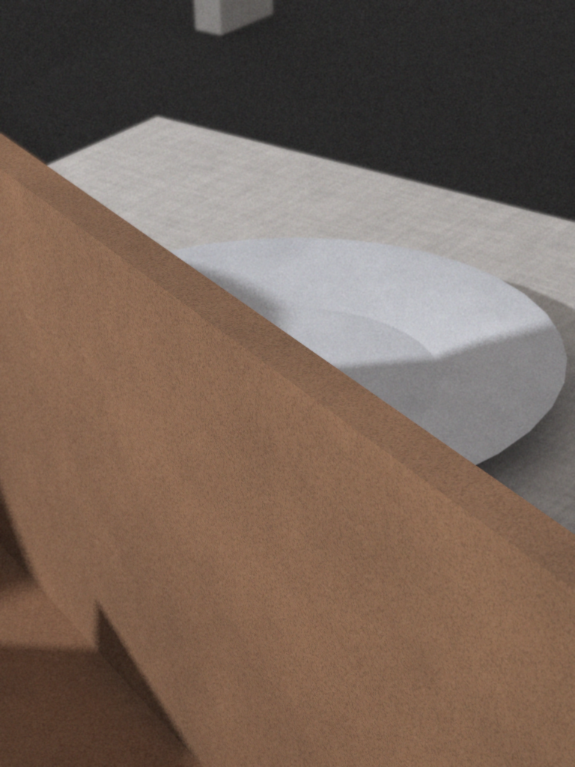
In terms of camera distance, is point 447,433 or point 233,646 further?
point 447,433

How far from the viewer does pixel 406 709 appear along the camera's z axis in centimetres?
47.3

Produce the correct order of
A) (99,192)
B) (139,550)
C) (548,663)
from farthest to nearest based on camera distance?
(99,192)
(139,550)
(548,663)

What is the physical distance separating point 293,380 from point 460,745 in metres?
0.10

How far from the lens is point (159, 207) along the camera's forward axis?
40.09 inches

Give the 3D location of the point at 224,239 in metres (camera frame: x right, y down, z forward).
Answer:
(-0.032, -0.074, 0.977)

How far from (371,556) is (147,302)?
4.57 inches

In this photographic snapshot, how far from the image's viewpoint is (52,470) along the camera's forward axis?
0.65 m

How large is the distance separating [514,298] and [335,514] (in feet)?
1.34

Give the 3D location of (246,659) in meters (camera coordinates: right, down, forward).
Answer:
(-0.012, 0.079, 0.552)

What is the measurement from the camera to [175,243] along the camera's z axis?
975mm

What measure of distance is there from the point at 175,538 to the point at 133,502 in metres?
0.03

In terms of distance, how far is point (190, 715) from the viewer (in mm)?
604

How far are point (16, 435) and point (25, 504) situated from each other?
29 mm

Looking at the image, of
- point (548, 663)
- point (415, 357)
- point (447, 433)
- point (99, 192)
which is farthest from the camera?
point (99, 192)

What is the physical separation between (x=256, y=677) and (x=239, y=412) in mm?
87

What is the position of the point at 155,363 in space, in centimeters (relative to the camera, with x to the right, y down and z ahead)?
(-3.8, -0.6, 54.9)

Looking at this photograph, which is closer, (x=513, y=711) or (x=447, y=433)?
(x=513, y=711)

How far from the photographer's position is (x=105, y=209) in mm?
581

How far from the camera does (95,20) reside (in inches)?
147.07

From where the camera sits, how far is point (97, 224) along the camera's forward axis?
0.57 m

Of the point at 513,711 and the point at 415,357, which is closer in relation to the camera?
the point at 513,711

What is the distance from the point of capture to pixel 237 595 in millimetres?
545
